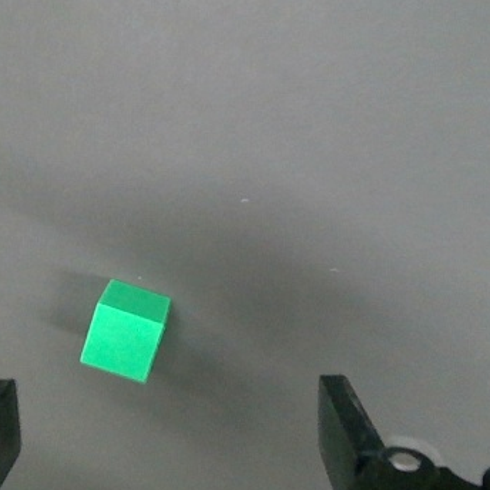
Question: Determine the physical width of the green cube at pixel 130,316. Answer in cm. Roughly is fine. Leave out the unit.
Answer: 3

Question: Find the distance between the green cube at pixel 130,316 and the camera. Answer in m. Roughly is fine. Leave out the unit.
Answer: 0.27

